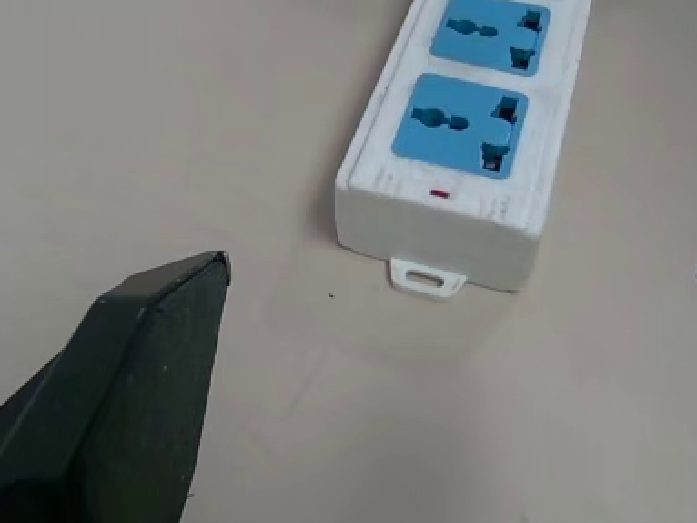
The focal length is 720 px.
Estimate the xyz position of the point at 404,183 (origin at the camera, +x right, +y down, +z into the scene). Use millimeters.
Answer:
(15, -21, 191)

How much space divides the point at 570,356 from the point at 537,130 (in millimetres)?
65

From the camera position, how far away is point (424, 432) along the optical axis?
194 mm

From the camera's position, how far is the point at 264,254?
0.225 metres

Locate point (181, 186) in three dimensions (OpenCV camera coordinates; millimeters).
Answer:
(-55, -25, 239)

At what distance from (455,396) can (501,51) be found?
0.103 metres

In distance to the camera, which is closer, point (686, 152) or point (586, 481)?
point (586, 481)

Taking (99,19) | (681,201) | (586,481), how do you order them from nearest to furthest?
(586,481)
(681,201)
(99,19)

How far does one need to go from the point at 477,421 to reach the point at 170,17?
196 millimetres

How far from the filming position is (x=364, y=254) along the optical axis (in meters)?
0.221

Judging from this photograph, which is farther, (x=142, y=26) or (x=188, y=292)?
(x=142, y=26)

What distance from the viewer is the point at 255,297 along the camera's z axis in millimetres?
217

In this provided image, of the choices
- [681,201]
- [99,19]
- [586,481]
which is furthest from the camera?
[99,19]

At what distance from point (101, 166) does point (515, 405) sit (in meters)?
0.155

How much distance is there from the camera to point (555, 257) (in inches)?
8.72

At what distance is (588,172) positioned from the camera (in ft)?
0.781

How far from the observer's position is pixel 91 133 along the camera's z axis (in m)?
0.253

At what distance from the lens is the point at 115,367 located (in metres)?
0.070

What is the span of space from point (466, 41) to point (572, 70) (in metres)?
0.033

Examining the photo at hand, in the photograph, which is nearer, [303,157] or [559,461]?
[559,461]

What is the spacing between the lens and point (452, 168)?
0.192 meters

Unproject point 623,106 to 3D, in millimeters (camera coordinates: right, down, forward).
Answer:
(100, -56, 252)

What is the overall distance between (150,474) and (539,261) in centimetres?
16.7
